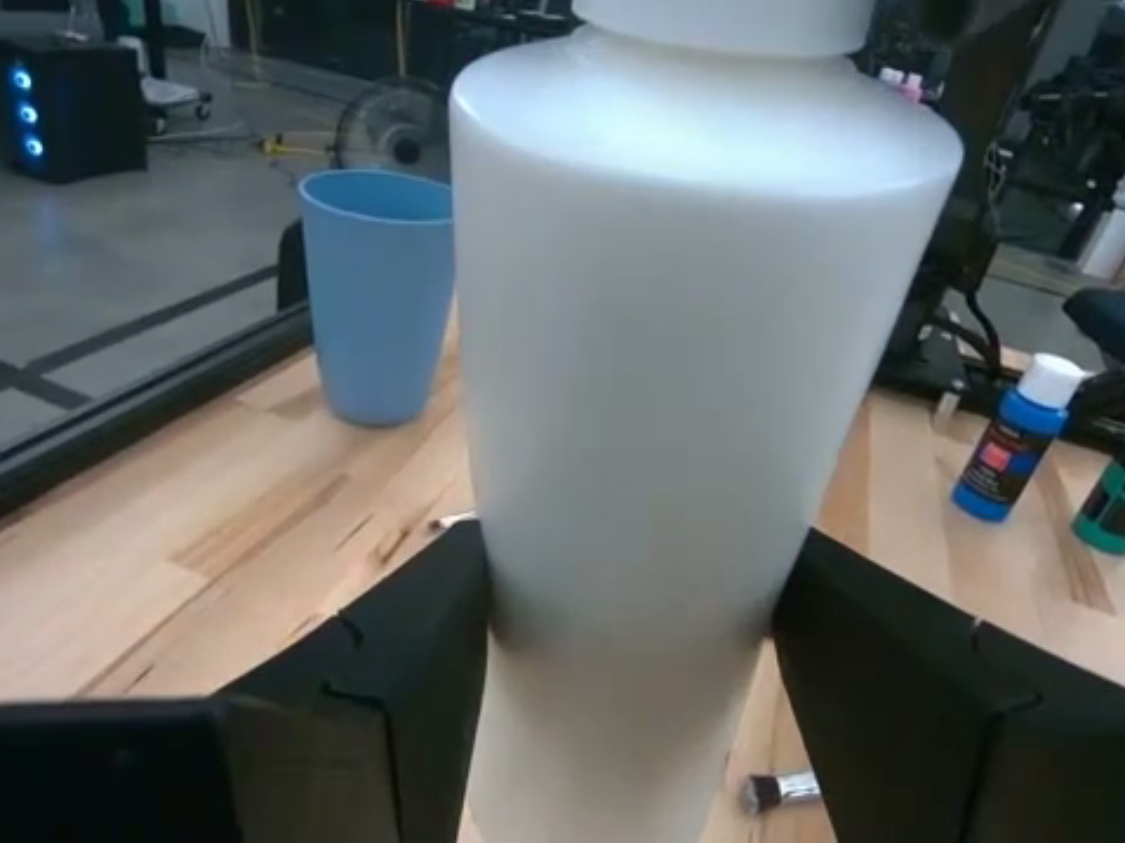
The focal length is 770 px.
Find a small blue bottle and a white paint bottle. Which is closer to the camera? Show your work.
Small blue bottle: pixel (1027, 427), depth ≈ 42.4 cm
White paint bottle: pixel (702, 180), depth ≈ 5.4 cm
Compare the depths: 5.4 < 42.4
Closer to the camera: white paint bottle
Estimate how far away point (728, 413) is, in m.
0.066
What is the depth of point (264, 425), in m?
0.408
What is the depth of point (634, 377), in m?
0.064
